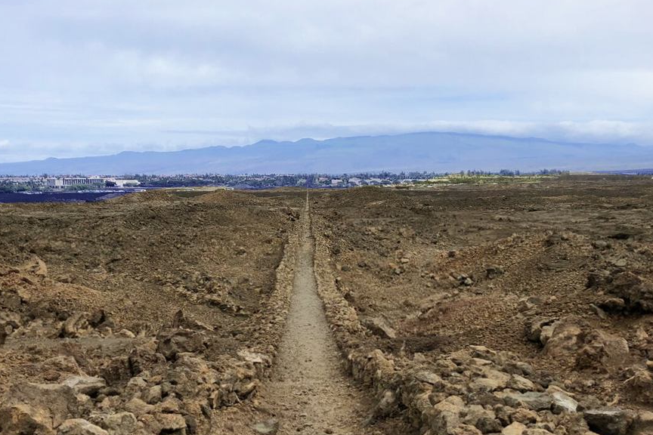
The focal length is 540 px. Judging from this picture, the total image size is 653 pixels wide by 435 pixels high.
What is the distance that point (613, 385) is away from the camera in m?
8.21

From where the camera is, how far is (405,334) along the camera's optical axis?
14158 mm

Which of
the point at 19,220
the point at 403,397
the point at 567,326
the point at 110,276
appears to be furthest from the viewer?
the point at 19,220

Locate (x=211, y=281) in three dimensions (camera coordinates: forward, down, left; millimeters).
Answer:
(19972, 2341, 4197)

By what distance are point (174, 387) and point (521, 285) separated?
40.7 ft

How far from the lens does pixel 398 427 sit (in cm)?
814

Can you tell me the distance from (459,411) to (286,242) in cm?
2230

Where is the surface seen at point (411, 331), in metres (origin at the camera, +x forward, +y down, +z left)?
(14.46, 3.03, -2.27)

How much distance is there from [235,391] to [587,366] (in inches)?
239

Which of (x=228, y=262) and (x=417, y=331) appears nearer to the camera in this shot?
(x=417, y=331)

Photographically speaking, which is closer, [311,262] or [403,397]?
[403,397]

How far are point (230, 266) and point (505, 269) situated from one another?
11.3m

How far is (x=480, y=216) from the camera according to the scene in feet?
142

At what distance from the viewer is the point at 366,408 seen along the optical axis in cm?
923

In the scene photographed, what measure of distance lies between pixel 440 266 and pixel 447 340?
1142cm

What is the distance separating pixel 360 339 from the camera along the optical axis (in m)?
12.4

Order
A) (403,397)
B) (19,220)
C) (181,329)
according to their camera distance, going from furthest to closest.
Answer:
(19,220)
(181,329)
(403,397)

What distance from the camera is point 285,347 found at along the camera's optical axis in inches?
499

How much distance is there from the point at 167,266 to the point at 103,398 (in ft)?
45.8

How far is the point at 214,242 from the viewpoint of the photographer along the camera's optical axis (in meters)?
26.4

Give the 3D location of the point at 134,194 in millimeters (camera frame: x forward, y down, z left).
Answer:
(55668, -2374, 19647)

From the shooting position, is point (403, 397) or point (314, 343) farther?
point (314, 343)

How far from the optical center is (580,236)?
23.3 m
